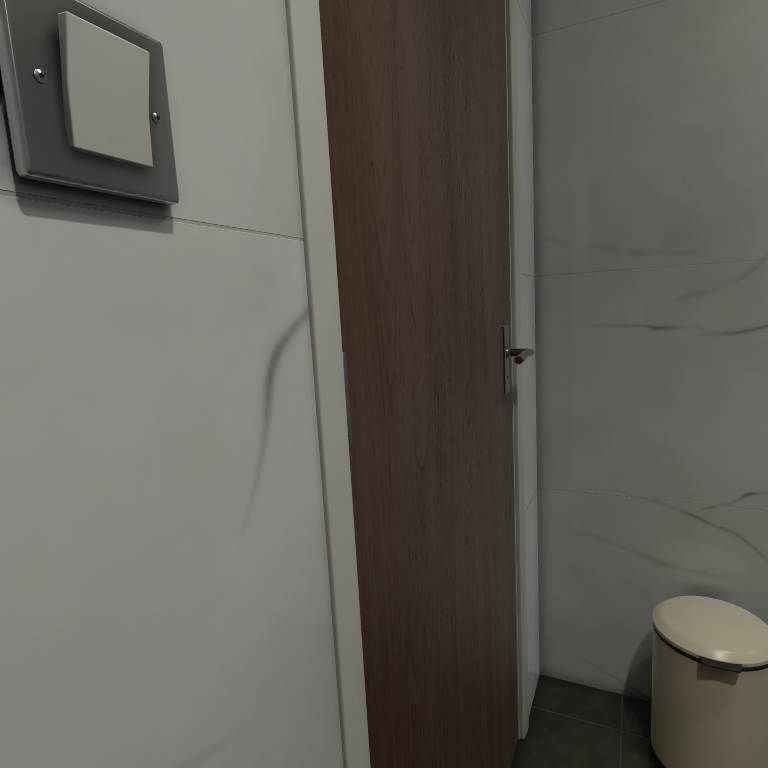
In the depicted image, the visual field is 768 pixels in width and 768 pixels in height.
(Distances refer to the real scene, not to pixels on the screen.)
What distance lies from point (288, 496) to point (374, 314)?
237 millimetres

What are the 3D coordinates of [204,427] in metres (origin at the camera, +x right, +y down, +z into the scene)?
(-0.114, 0.028, 0.330)

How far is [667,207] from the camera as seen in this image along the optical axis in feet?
4.124

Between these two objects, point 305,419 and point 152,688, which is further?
point 305,419

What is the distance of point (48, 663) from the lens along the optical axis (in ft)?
0.799

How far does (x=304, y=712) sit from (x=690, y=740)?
3.828ft

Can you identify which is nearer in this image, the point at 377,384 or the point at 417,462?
the point at 377,384

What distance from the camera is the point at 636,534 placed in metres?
1.405

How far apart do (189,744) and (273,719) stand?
9.1 centimetres

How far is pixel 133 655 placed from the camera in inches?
11.24

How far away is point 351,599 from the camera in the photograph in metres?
0.498

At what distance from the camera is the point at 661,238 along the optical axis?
1.272 meters

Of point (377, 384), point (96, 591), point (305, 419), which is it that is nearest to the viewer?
point (96, 591)

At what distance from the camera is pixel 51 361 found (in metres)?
0.243

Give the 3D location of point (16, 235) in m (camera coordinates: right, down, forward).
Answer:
(-0.161, -0.065, 0.228)

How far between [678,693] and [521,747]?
421mm

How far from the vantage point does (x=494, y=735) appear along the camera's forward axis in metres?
1.110

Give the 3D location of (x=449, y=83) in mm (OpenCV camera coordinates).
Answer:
(99, -453, 785)

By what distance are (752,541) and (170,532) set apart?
146.3 centimetres

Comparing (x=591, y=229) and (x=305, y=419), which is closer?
(x=305, y=419)

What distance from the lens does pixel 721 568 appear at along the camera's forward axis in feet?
4.363

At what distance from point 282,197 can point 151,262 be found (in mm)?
141

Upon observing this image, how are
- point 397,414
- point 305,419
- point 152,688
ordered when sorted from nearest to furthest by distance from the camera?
1. point 152,688
2. point 305,419
3. point 397,414
